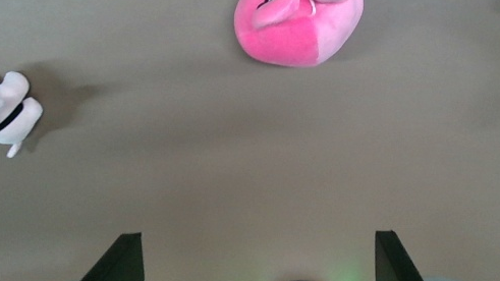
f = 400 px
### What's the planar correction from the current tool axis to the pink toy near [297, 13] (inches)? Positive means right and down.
1.2, -4.8

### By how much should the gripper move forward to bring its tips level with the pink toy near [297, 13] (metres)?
0.349

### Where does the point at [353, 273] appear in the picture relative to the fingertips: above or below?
below

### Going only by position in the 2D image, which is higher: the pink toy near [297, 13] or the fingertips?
the pink toy near [297, 13]

